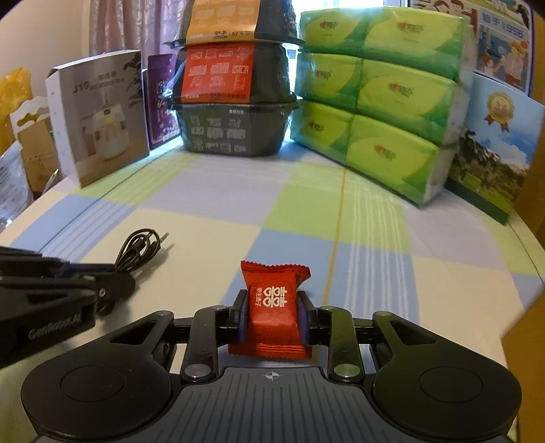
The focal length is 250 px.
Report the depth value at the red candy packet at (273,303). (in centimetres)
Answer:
about 12.6 centimeters
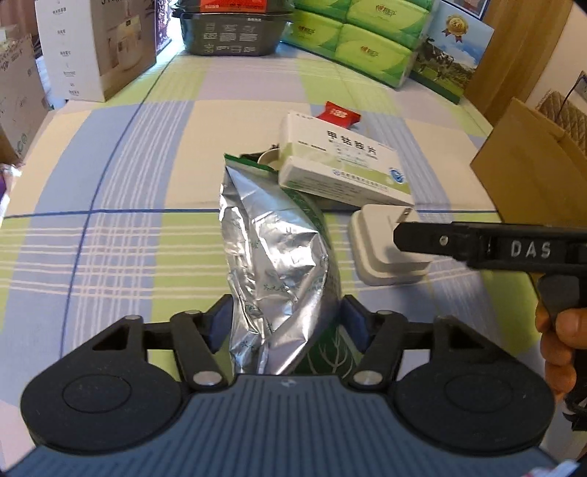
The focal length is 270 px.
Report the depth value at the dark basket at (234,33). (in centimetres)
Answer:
about 34.3 centimeters
